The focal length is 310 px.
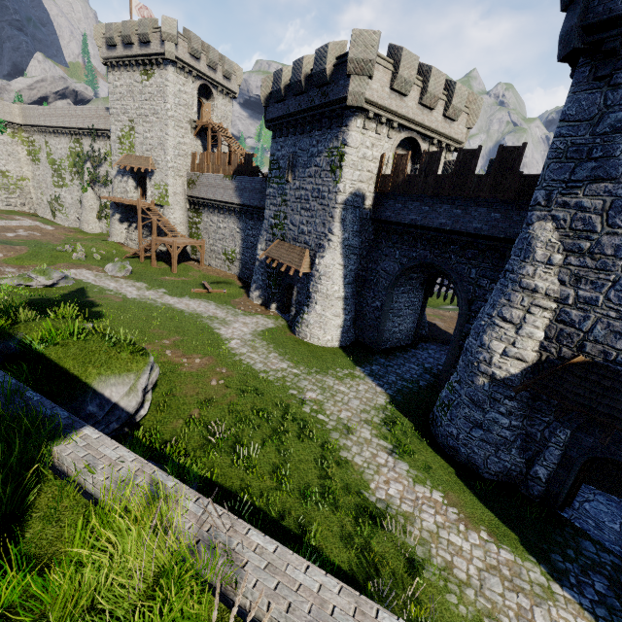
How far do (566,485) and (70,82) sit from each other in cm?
11486

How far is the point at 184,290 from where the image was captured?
27812 millimetres

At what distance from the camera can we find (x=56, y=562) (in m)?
3.05

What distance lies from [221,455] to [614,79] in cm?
1643

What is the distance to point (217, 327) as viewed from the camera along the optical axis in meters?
21.1

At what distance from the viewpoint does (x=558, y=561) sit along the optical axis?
8797 millimetres

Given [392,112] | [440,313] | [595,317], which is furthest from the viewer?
[440,313]

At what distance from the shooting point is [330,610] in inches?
115

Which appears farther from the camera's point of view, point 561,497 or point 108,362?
point 561,497

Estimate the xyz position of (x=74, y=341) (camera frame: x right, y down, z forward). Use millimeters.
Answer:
(-7271, 941, 9555)

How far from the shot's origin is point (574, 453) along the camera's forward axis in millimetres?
10008

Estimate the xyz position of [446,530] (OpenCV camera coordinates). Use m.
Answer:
(4.03, 6.52, 9.25)

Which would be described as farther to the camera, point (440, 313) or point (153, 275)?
point (440, 313)

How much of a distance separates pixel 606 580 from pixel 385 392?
9330 mm

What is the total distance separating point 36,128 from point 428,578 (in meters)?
68.1

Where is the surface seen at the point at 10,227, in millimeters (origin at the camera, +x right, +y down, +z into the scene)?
(-38869, -10738, 40188)

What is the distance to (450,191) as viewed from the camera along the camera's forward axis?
50.6 feet

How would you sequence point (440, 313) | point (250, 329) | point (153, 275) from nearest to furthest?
point (250, 329) → point (153, 275) → point (440, 313)

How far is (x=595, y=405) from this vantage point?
8.88m

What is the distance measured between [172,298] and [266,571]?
24828 millimetres

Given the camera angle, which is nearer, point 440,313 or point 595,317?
point 595,317

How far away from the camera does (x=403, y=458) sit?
11.8 m

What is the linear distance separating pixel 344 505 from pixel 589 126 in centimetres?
1351
